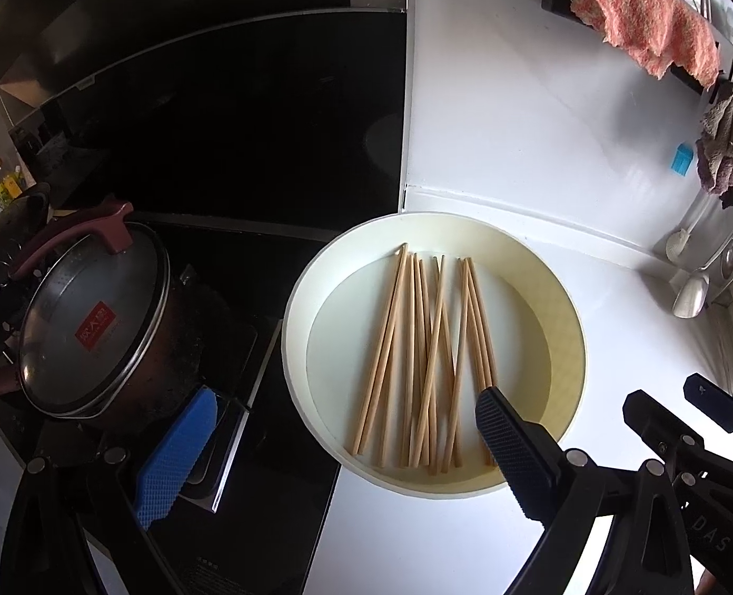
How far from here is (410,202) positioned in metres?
0.451

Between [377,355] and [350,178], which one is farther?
[350,178]

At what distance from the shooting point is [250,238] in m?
0.440

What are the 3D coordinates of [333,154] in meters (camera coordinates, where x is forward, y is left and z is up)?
(0.329, 0.035, 0.157)

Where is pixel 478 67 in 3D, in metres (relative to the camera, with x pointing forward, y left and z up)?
(0.278, -0.129, 0.255)

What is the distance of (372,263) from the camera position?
378mm

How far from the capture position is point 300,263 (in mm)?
414

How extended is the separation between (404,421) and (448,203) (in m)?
0.305

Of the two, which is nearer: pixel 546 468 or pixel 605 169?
pixel 546 468

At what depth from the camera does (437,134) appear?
0.365m

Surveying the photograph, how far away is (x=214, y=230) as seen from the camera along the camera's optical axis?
452 millimetres

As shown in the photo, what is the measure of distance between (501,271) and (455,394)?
164 millimetres

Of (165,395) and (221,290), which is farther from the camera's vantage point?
(221,290)

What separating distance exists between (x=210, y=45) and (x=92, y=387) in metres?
0.330

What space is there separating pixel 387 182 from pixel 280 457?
1.027 ft

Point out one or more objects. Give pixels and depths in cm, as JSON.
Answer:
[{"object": "lidded steel pot", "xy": [93, 325], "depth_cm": 16.6}, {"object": "round cream basin", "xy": [293, 335], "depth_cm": 28.4}]

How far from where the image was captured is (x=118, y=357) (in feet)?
0.541

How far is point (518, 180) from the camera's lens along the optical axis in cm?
38.8
